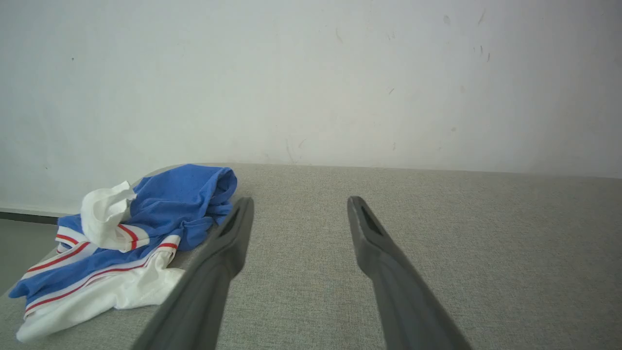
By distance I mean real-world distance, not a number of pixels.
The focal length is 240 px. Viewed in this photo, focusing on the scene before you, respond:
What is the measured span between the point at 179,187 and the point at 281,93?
32.2 cm

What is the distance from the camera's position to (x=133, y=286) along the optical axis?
0.735 feet

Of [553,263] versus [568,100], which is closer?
[553,263]

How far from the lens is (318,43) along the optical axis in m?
0.492

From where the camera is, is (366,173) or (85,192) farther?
(85,192)

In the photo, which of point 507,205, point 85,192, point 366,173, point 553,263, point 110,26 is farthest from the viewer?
point 85,192

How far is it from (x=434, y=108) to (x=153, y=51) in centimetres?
64.1

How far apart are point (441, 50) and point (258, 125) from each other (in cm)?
42.7

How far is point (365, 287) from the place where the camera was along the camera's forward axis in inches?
9.20

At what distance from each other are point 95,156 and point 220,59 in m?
0.519

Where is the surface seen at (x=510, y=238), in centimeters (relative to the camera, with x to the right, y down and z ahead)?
(24.3, 8.6, 28.3)

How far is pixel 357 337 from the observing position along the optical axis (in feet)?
0.652

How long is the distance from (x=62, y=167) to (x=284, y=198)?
839 mm

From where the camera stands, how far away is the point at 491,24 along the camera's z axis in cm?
43.7

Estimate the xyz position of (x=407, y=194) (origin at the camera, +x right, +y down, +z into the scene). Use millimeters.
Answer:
(152, 41, 374)

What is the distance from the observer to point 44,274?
24.5cm

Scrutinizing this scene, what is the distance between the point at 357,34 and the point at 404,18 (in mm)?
90

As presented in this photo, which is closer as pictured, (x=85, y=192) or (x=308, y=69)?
(x=308, y=69)

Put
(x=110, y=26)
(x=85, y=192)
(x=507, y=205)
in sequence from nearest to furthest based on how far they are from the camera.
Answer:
(x=507, y=205) < (x=110, y=26) < (x=85, y=192)

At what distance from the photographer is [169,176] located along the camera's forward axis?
32.9 centimetres

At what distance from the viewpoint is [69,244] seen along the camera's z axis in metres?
0.285

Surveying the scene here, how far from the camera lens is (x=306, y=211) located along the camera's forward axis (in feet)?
1.107

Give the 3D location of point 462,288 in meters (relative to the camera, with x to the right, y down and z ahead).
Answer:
(0.149, 0.118, 0.230)
